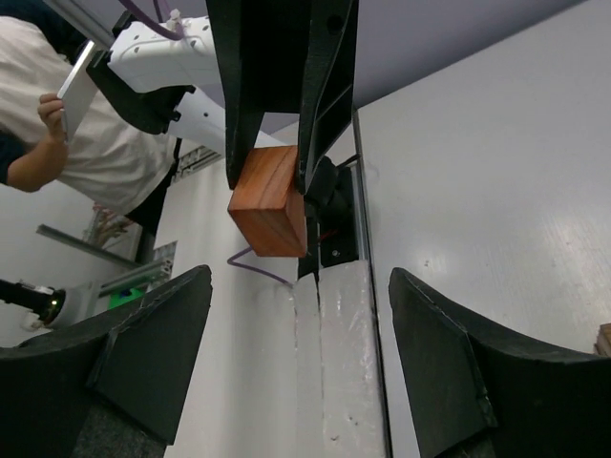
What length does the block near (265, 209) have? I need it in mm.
~57 mm
